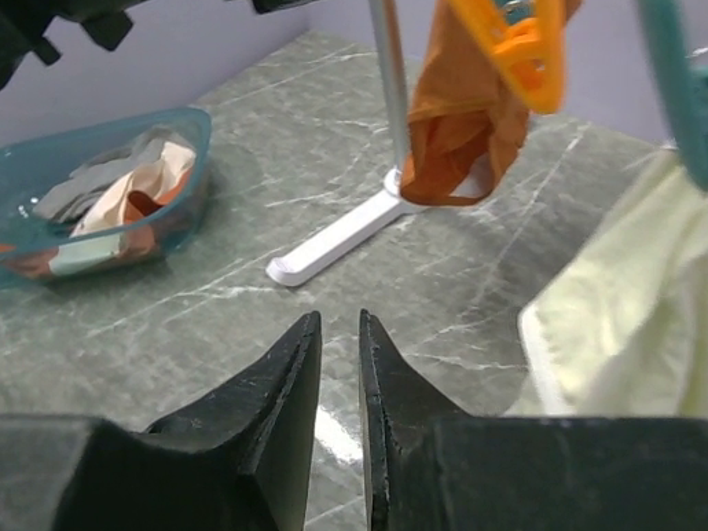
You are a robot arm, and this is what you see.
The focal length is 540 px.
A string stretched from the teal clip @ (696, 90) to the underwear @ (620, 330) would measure 2.6 in.
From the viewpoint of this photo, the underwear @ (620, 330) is 5.8 in away.
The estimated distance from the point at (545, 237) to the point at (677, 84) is 17.7 in.
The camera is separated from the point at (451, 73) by 13.7 in.
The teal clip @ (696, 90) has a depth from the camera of 4.5 in.
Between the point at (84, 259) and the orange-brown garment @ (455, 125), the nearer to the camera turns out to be the orange-brown garment @ (455, 125).
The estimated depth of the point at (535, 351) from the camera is 6.4 in.
